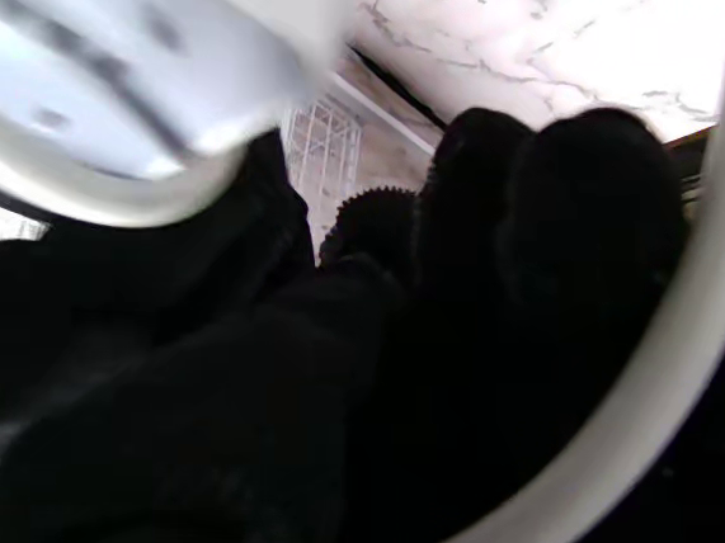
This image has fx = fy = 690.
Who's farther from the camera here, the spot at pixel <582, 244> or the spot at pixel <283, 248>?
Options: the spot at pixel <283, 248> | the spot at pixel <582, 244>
the spot at pixel <283, 248>
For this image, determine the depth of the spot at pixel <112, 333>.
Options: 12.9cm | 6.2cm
12.9cm
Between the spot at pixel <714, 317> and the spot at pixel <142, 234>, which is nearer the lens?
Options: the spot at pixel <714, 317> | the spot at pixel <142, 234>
the spot at pixel <714, 317>
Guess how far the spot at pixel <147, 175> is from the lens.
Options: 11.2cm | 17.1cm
11.2cm
